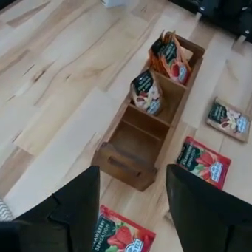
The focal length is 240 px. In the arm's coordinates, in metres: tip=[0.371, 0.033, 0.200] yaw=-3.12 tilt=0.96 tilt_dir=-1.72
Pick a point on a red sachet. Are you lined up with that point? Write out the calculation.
Red sachet: at (122, 240)
Spot straight below the gripper: (82, 248)
Gap right in the picture ≈ 0.046 m
Gap up in the picture ≈ 0.009 m
Picture right, in the arm's axes = (cos(yaw), sin(yaw)) = (cos(-3.12), sin(-3.12)) = (-1.000, -0.022)
Picture up, in the arm's axes = (-sin(yaw), cos(yaw)) = (0.022, -1.000)
Move = gap right · picture right + gap up · picture up = 0.046 · (-1.000, -0.022) + 0.009 · (0.022, -1.000) = (-0.046, -0.010) m
Goal = tip + move = (0.371, 0.033) + (-0.046, -0.010) = (0.325, 0.023) m
Length of the move = √((-0.046)² + (-0.010)²) = 0.047 m
Lined up (within 0.02 m)? 0.047 ≥ 0.02, so no
